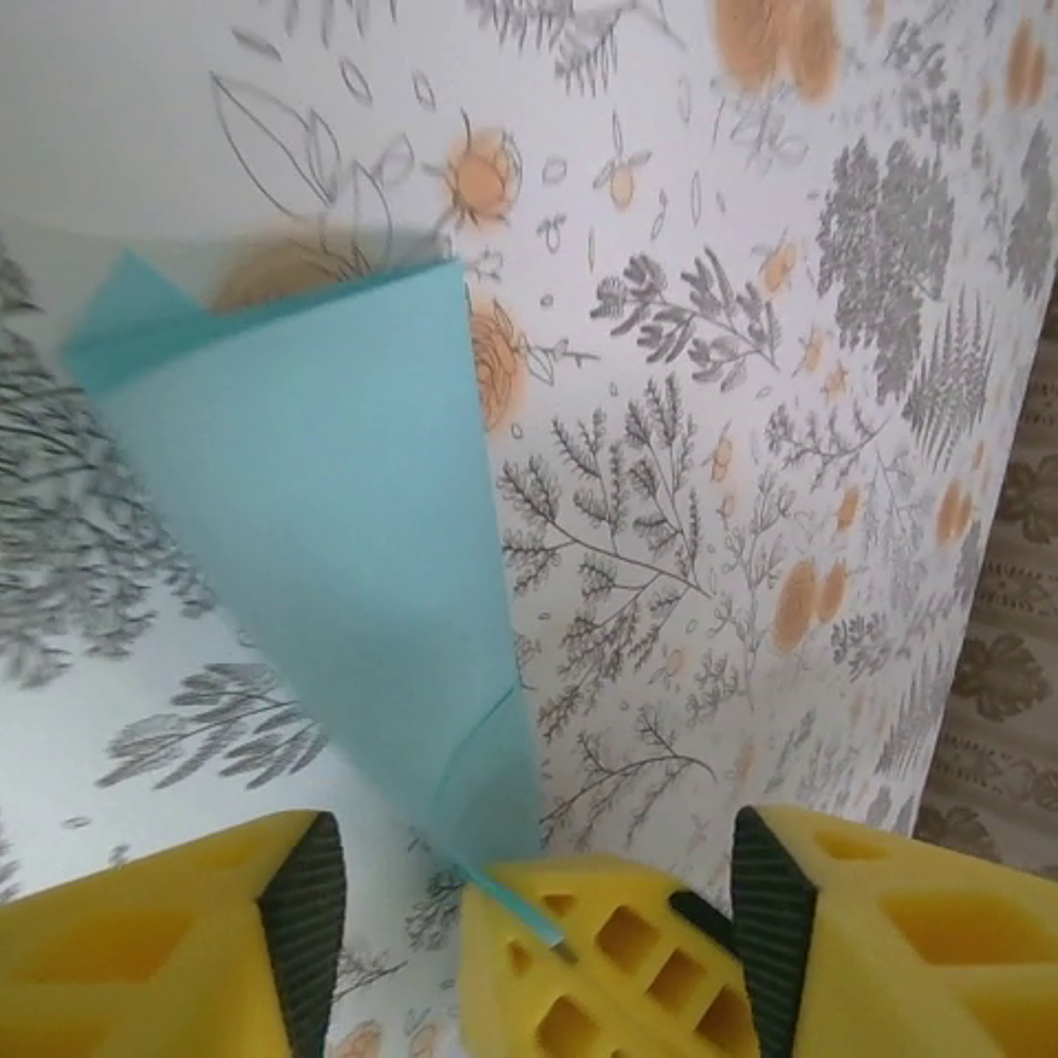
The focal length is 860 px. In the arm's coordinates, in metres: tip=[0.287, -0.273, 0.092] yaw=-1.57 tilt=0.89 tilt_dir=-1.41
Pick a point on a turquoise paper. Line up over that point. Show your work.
Turquoise paper: at (300, 435)
Where the gripper would land: (168, 650)
Offset right in the image ≈ 0.024 m
Offset up in the image ≈ 0.032 m
Image right, in the arm's axes = (cos(yaw), sin(yaw)) = (cos(-1.57), sin(-1.57)) = (0.001, -1.000)
Image up, in the arm's axes = (-sin(yaw), cos(yaw)) = (1.000, 0.001)
Move = offset right × image right + offset up × image up = 0.024 × (0.001, -1.000) + 0.032 × (1.000, 0.001) = (0.032, -0.024) m
Goal = tip + move = (0.287, -0.273) + (0.032, -0.024) = (0.319, -0.297) m
Distance to move = √(0.032² + (-0.024)²) = 0.040 m
Lined up before the move (within 0.02 m)? 0.040 ≥ 0.02, so no
